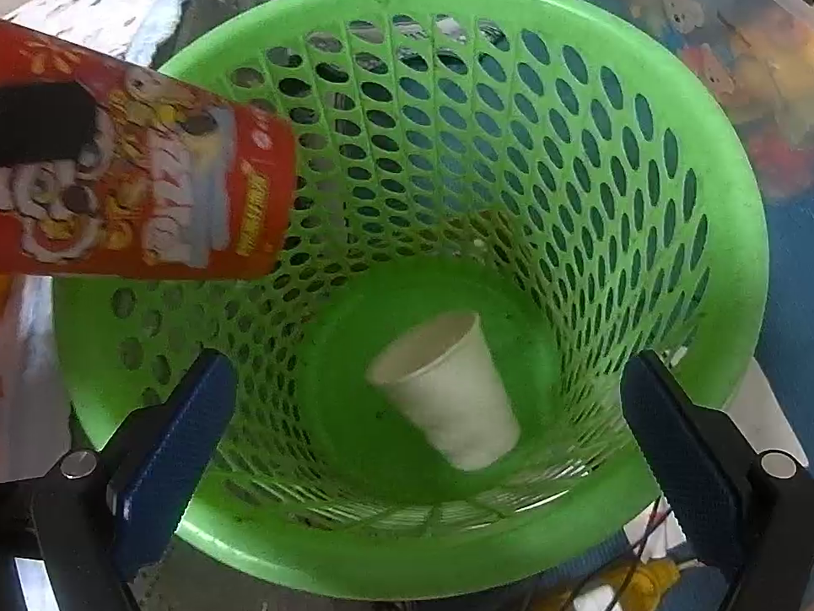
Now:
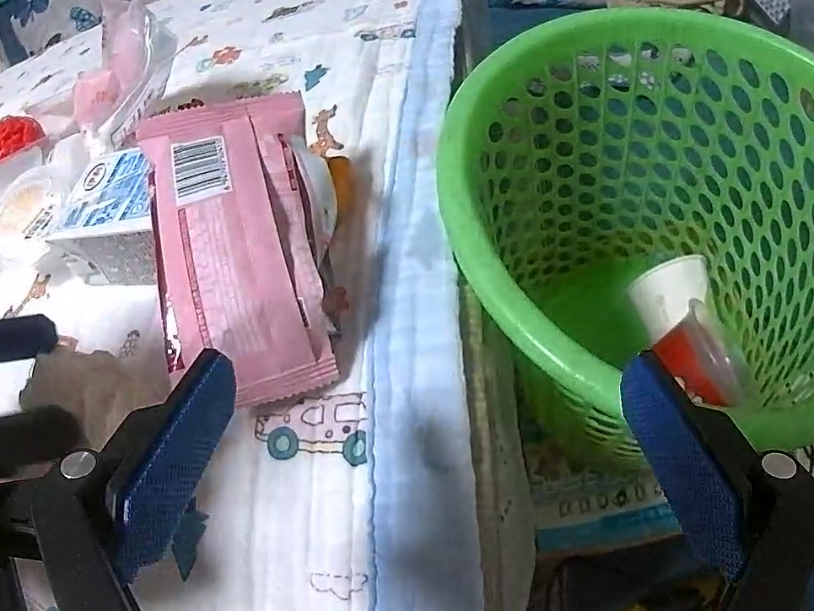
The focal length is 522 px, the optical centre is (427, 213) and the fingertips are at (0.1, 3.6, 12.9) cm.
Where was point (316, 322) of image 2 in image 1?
out of view
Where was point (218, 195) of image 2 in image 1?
out of view
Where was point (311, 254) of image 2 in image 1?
out of view
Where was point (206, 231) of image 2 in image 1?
out of view
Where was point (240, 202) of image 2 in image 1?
out of view
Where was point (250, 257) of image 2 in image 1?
out of view
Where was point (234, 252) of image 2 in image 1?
out of view
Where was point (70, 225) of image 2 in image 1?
out of view
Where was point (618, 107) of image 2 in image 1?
[341, 101]
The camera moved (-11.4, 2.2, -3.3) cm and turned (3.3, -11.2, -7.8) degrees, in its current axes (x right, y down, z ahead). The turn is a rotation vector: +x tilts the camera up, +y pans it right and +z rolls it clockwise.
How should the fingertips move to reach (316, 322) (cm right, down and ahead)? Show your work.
In image 1: out of view, so can't triangulate
Estimated depth ~ 17.2 cm
Right of the camera ~ -3.8 cm
Down from the camera ~ 3.7 cm
From the fingertips = (right, down, depth) - fingertips = (-3.8, 3.7, 17.2) - (0.1, 3.6, 12.9) = (-3.9, 0.1, 4.3) cm
Between the fingers? no
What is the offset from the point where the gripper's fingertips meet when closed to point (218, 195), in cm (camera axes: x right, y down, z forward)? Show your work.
In image 1: out of view, so can't triangulate
Estimated depth ~ 18.3 cm
Right of the camera ~ -7.8 cm
Down from the camera ~ -0.7 cm
From the fingertips = (right, down, depth) - fingertips = (-7.8, -0.7, 18.3) - (0.1, 3.6, 12.9) = (-7.9, -4.3, 5.4) cm
Between the fingers? no
